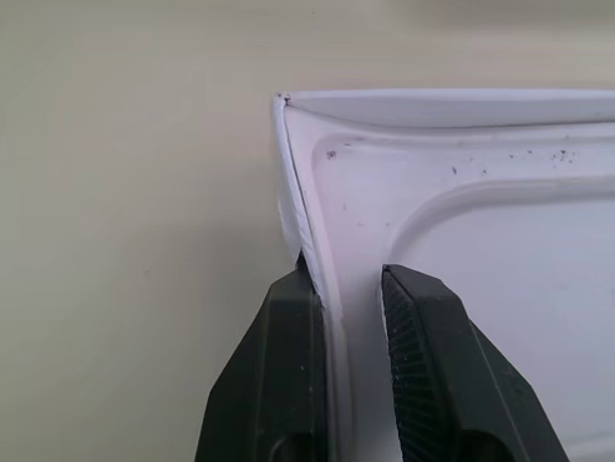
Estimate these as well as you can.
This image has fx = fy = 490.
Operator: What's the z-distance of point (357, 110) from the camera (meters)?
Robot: Approximately 0.111m
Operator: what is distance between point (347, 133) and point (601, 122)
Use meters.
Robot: Approximately 0.069m
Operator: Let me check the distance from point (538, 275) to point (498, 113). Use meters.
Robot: Approximately 0.040m
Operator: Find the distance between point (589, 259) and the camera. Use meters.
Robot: Approximately 0.119m
